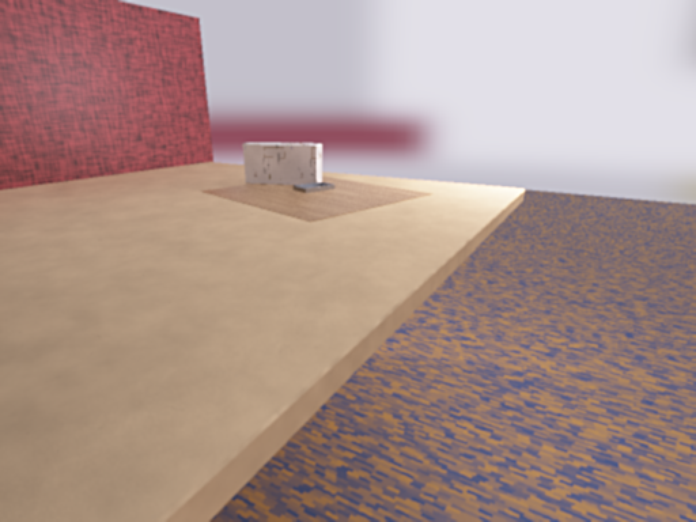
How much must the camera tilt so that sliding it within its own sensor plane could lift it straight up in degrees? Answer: 20
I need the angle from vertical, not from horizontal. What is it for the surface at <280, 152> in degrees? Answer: 0
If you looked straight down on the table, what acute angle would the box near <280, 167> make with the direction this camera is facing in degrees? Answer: 78
